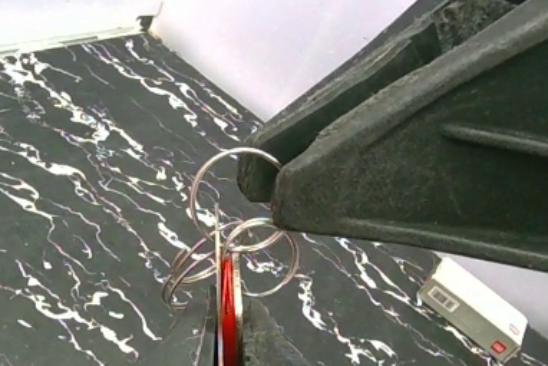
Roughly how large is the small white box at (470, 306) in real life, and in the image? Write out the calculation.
True size: about 11.4 cm
Edges: (431, 276), (521, 345)
Apparent size = sqrt((521 - 431)^2 + (345 - 276)^2) = 113 px
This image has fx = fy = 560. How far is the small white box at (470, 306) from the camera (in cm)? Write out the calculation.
Distance from the camera = focal length * true size / apparent size = 560 * 11.4 / 113 = 56.5 cm
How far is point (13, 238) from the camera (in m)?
0.449
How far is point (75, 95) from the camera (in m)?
0.625
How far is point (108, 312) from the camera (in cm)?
43.7
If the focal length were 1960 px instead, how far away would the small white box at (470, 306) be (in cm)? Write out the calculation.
Distance from the camera = focal length * true size / apparent size = 1960 * 11.4 / 113 = 197.7 cm
